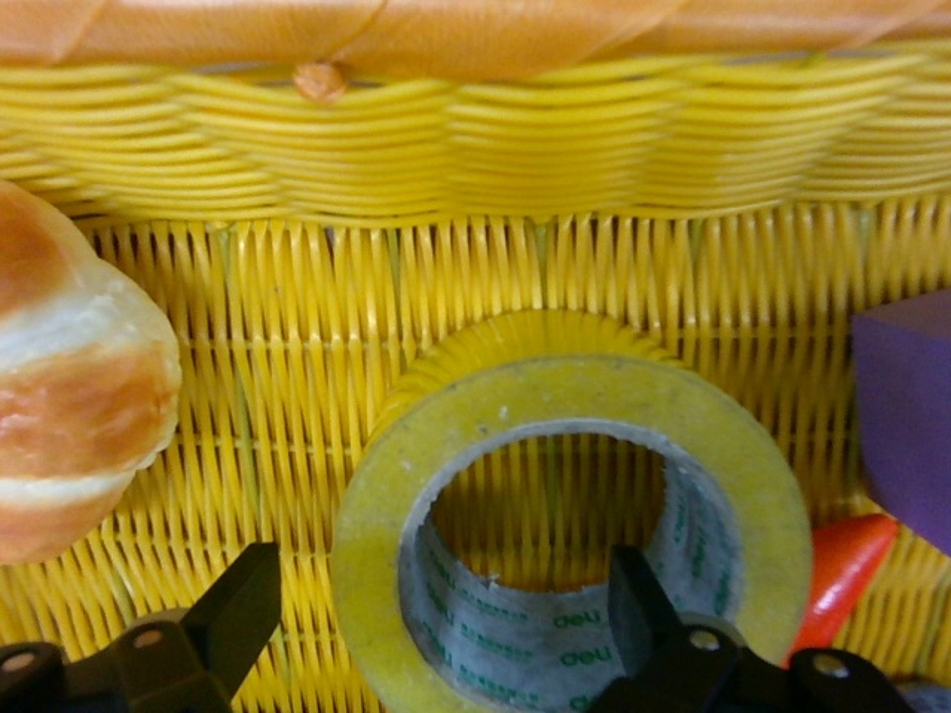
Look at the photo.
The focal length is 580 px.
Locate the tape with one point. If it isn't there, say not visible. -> <565, 395>
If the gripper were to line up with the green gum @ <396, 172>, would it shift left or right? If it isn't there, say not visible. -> not visible
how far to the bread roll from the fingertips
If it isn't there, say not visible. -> 10.4 centimetres.
